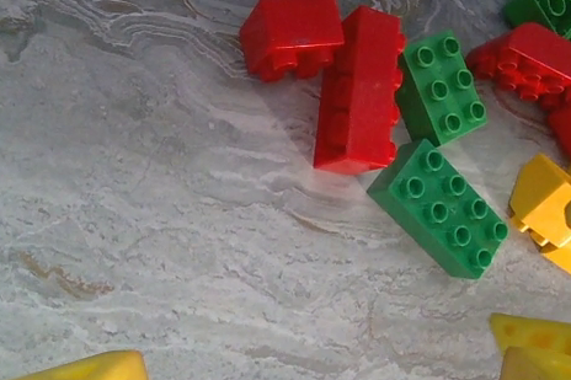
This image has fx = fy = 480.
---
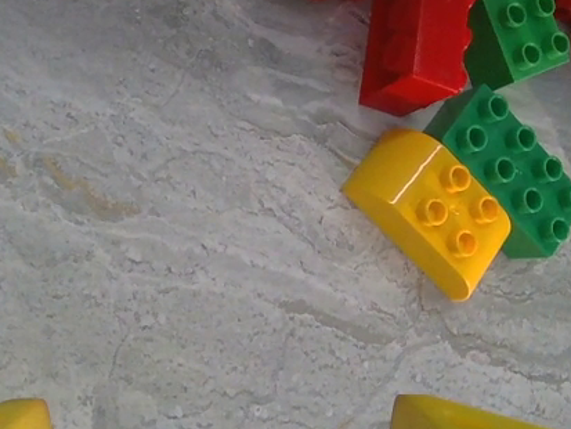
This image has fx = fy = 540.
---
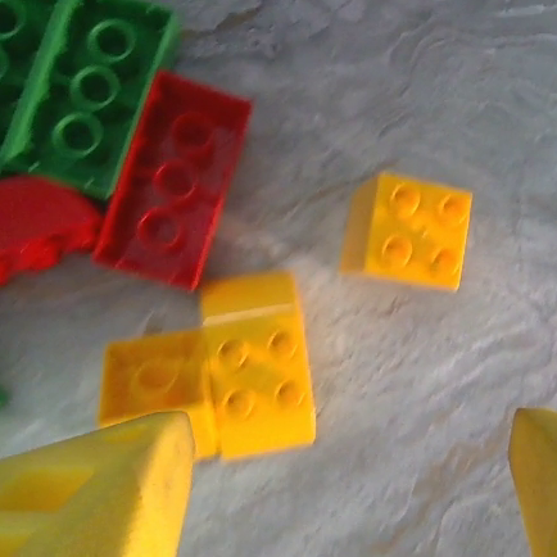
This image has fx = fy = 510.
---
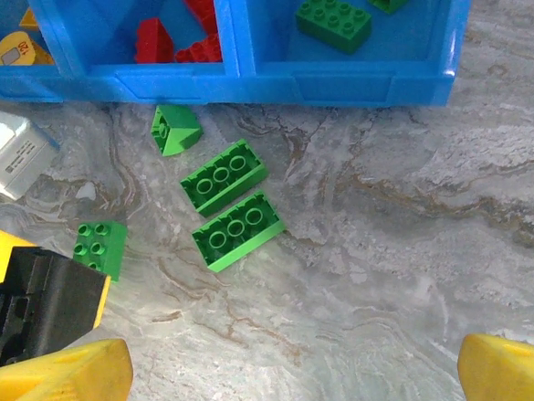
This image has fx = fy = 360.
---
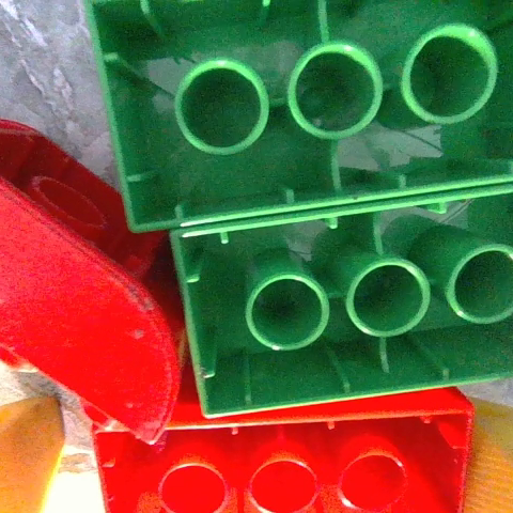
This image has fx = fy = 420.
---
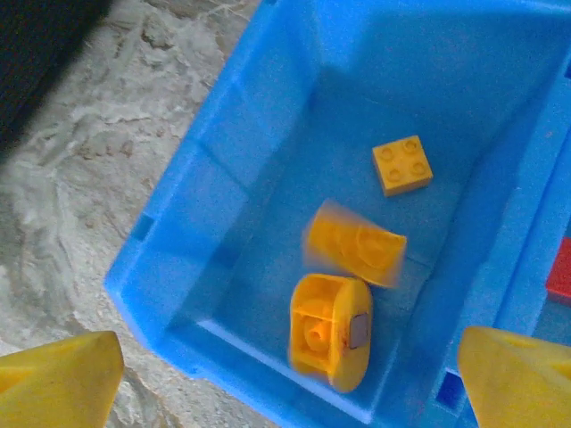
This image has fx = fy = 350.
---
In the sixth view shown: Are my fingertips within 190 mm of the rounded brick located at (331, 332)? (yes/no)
yes
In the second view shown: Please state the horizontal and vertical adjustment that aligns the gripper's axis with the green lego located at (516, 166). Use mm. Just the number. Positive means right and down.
(110, -5)
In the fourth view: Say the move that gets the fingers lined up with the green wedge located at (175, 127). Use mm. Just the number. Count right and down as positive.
(-98, -15)
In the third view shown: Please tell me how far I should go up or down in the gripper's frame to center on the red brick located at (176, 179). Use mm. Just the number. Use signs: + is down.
-23
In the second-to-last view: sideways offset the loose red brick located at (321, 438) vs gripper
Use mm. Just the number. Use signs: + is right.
14
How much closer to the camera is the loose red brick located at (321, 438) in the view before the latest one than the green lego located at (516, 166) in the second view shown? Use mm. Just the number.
123
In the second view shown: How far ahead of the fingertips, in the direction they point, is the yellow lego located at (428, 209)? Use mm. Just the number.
98
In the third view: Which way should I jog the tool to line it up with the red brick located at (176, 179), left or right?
left
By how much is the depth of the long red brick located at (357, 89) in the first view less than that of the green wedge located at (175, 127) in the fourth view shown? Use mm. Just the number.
110
